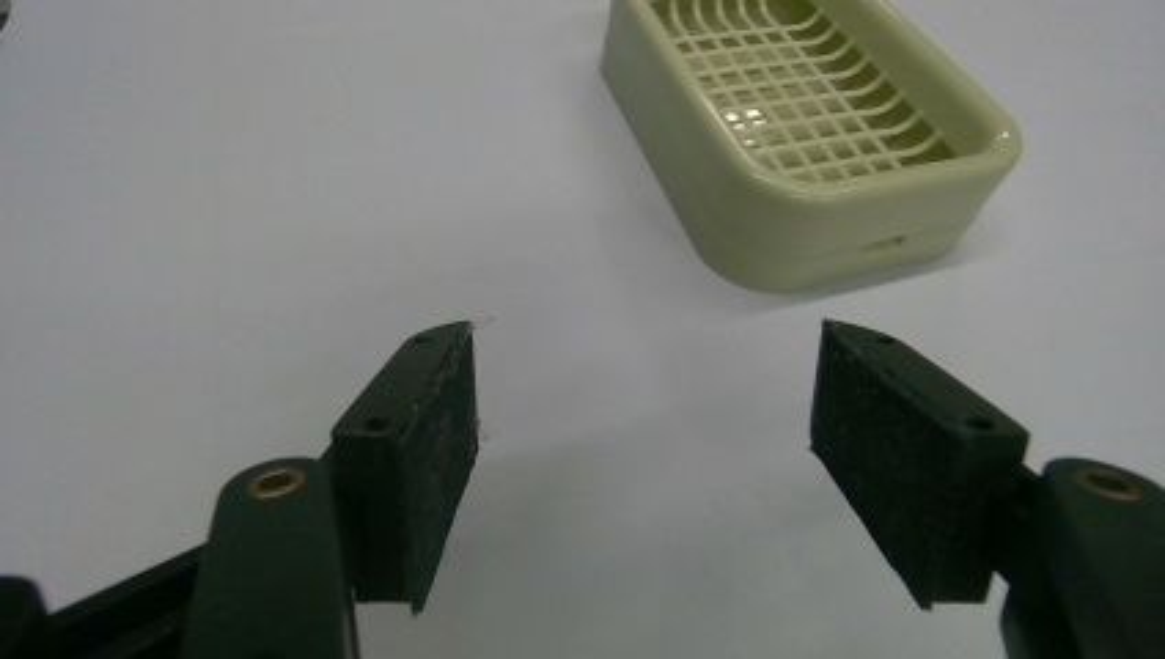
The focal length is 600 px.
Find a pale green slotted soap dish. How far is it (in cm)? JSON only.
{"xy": [831, 146], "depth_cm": 17.4}
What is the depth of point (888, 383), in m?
0.079
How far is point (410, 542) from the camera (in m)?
0.068
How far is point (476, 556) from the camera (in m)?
0.120
